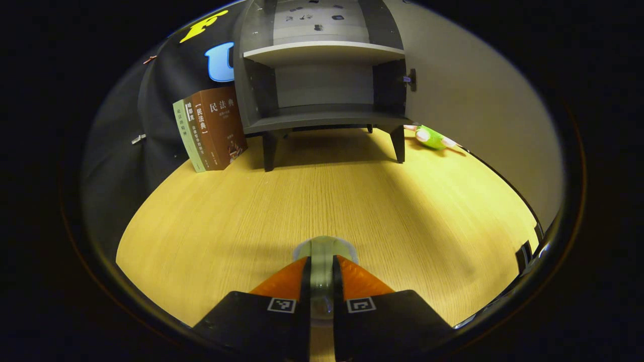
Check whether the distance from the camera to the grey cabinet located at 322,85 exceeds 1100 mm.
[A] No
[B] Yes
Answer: [A] No
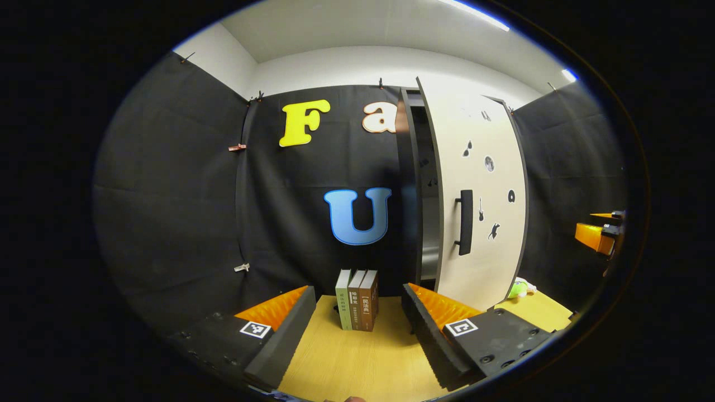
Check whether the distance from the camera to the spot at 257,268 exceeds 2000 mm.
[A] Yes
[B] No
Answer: [B] No
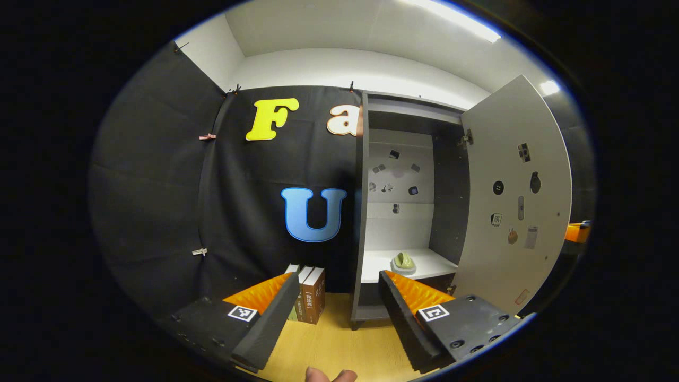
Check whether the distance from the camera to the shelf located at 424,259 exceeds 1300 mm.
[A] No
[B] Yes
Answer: [A] No
